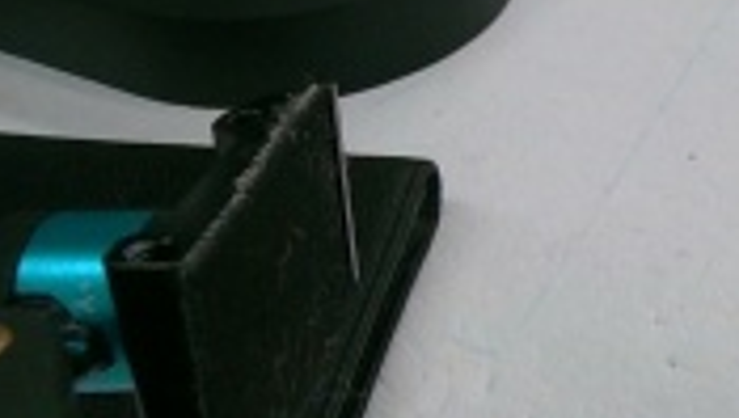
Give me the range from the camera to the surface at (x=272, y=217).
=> The depth is 9.5 cm.
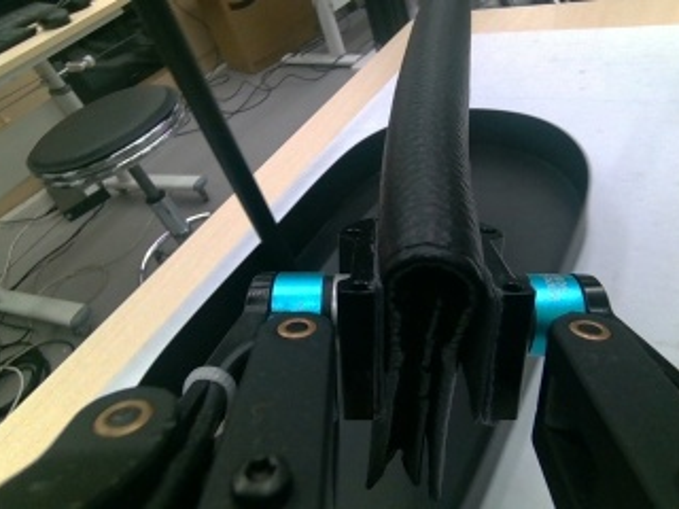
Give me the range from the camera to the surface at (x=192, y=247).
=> The depth is 36.6 cm.
